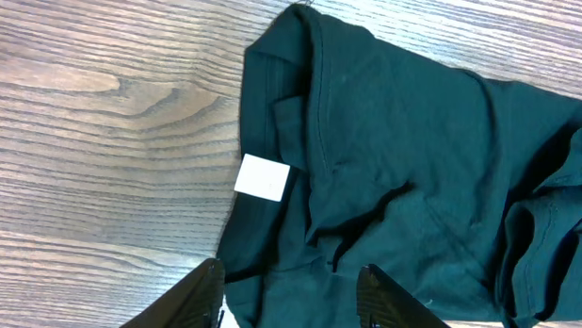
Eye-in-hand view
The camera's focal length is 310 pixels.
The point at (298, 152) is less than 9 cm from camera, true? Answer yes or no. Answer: No
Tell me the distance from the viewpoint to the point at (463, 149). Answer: 21.5 cm
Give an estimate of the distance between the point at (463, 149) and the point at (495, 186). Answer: 3.5 cm
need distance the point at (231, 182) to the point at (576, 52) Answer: 27.9 cm
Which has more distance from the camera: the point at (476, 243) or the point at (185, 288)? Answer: The point at (476, 243)
